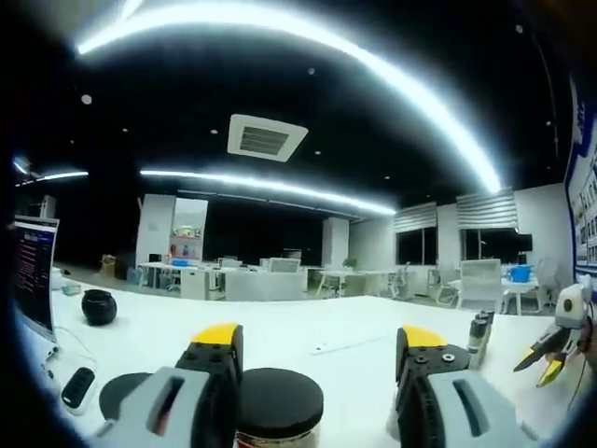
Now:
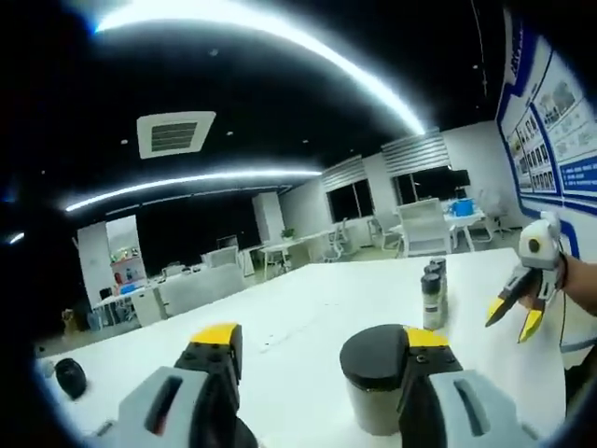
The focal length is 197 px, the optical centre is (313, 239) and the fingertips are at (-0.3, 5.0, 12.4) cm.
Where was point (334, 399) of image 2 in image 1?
[374, 409]
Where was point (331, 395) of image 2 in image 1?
[372, 406]
